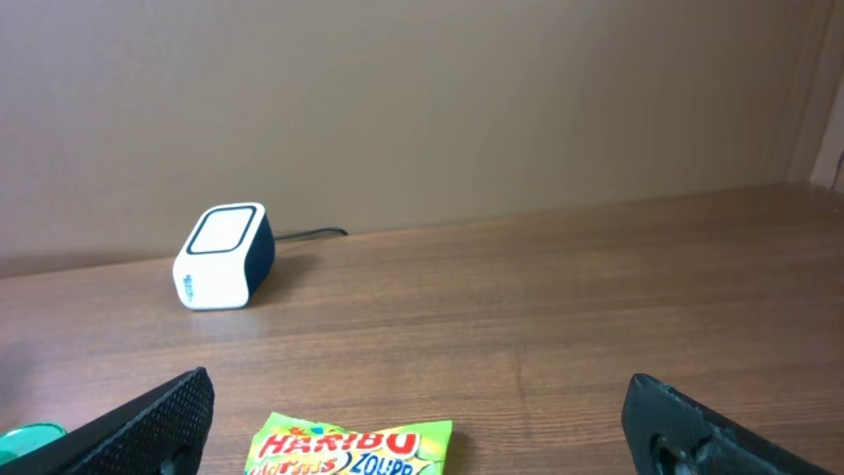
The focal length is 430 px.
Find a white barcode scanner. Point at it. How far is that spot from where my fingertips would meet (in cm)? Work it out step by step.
Where the fingertips would meet: at (417, 393), depth ≈ 9.5 cm
White barcode scanner: at (227, 256), depth ≈ 48.2 cm
Forward = object depth - fingertip depth = 48.2 - 9.5 = 38.7 cm
Right of the fingertips ≈ -21.5 cm
Down from the fingertips ≈ -1.1 cm
Total distance = sqrt(forward^2 + right^2 + down^2) = sqrt(38.7^2 + (-21.5)^2 + (-1.1)^2) = 44.3 cm
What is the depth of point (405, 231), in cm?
62.9
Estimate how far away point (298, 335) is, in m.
0.43
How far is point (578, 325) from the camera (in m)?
0.39
